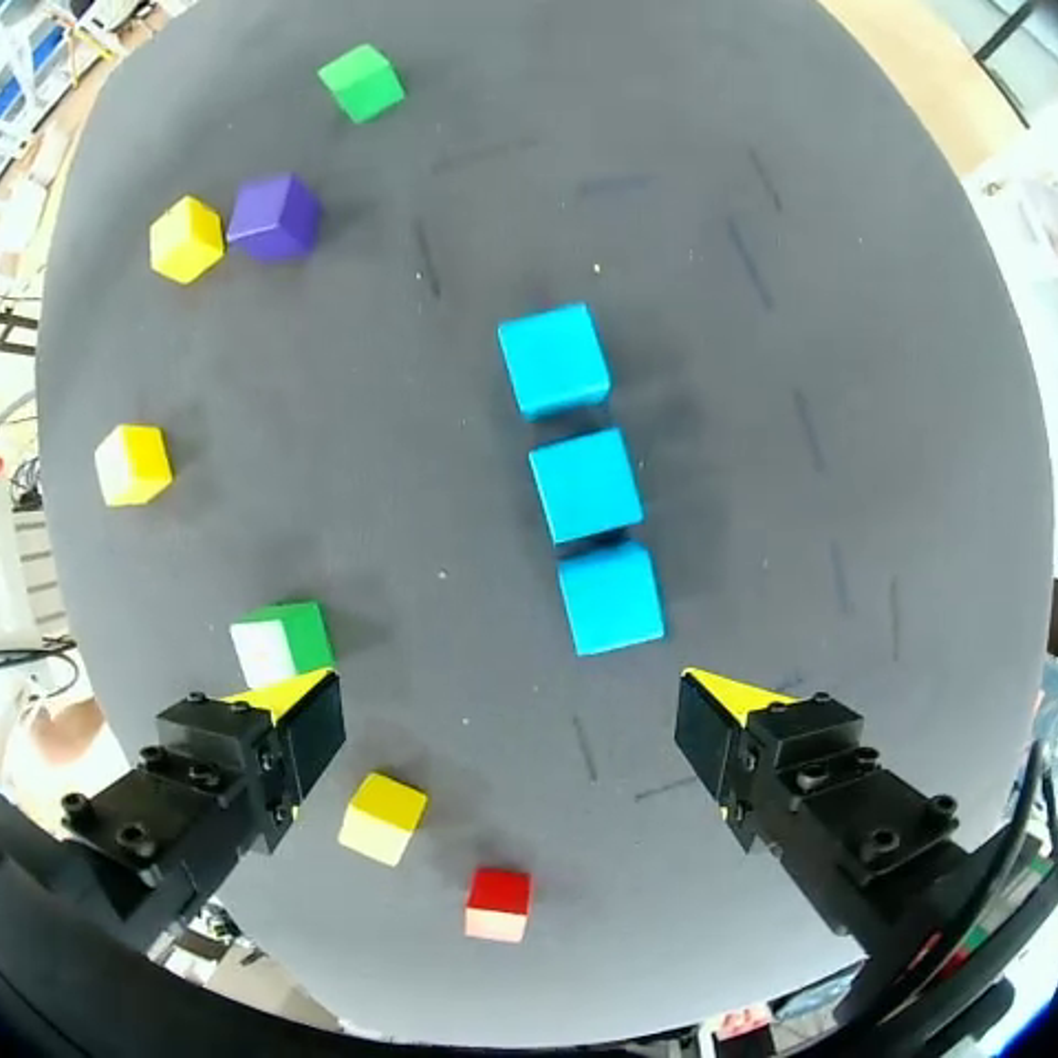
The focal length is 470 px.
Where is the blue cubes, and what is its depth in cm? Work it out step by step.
Pixel: (583, 483)
Opposite edges: (574, 439), (600, 535)
Apparent size = sqrt((600 - 574)^2 + (535 - 439)^2) = 99 px
Real size: about 3.1 cm
Distance = focal length * real size / apparent size = 470 * 3.1 / 99 = 14.7 cm
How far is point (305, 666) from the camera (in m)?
0.166
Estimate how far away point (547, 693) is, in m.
0.182
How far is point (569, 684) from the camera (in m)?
0.180
